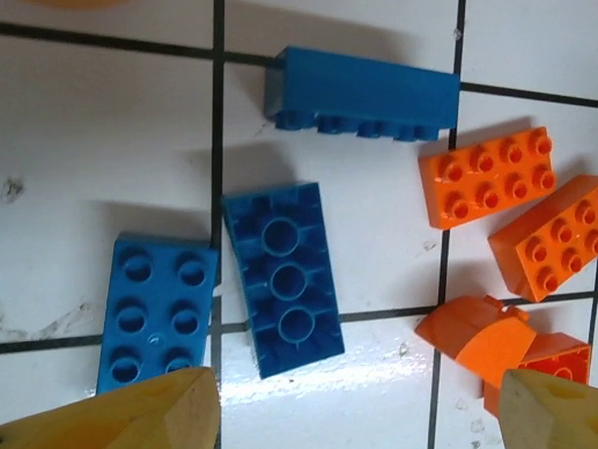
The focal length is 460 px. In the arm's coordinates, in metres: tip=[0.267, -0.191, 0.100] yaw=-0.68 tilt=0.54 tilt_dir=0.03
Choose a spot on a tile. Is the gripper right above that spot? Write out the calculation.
Tile: at (543, 24)
Going straight down, the gripper lands at: (273, 301)
Offset right in the picture ≈ 0.133 m
Offset up in the picture ≈ 0.112 m
Picture right, in the arm's axes = (cos(yaw), sin(yaw)) = (cos(-0.68), sin(-0.68)) = (0.778, -0.629)
Picture up, in the arm's axes = (-sin(yaw), cos(yaw)) = (0.629, 0.778)
Move = offset right × picture right + offset up × picture up = 0.133 × (0.778, -0.629) + 0.112 × (0.629, 0.778) = (0.174, 0.003) m
Goal = tip + move = (0.267, -0.191) + (0.174, 0.003) = (0.441, -0.188) m
Distance to move = √(0.174² + 0.003²) = 0.174 m
Lined up (within 0.02 m)? 0.174 ≥ 0.02, so no
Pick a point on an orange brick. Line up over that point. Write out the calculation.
Orange brick: at (475, 181)
Going straight down, the gripper lands at: (273, 301)
Offset right in the picture ≈ 0.092 m
Offset up in the picture ≈ 0.039 m
Picture right, in the arm's axes = (cos(yaw), sin(yaw)) = (cos(-0.68), sin(-0.68)) = (0.778, -0.629)
Picture up, in the arm's axes = (-sin(yaw), cos(yaw)) = (0.629, 0.778)
Move = offset right × picture right + offset up × picture up = 0.092 × (0.778, -0.629) + 0.039 × (0.629, 0.778) = (0.096, -0.028) m
Goal = tip + move = (0.267, -0.191) + (0.096, -0.028) = (0.363, -0.219) m
Distance to move = √(0.096² + (-0.028)²) = 0.100 m
Already lined up (within 0.02 m)? 0.100 ≥ 0.02, so no
